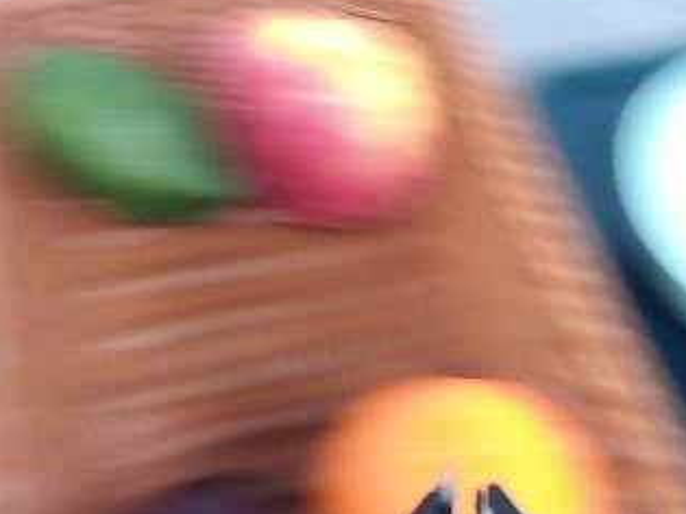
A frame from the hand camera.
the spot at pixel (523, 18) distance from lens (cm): 47.5
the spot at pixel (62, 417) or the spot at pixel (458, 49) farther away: spot at pixel (458, 49)
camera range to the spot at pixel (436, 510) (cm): 11.6
